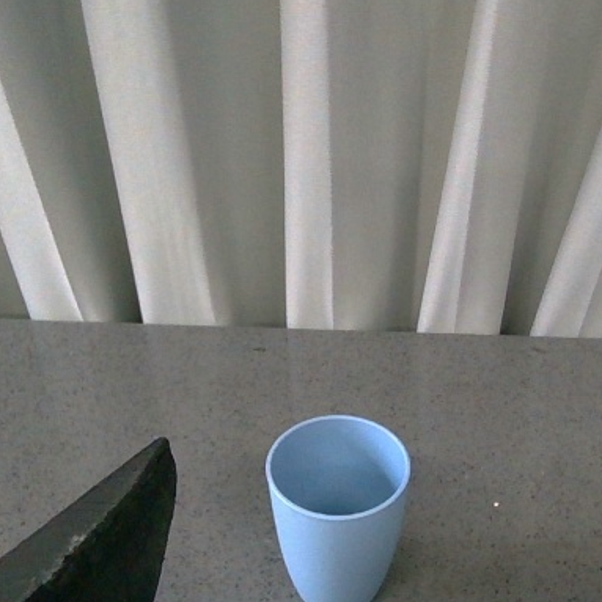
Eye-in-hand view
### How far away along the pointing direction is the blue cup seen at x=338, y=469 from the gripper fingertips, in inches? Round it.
9 in

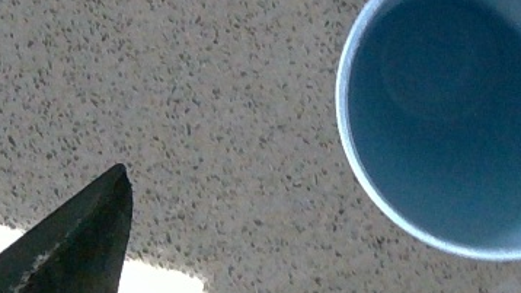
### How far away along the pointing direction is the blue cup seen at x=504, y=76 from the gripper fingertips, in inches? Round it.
5 in

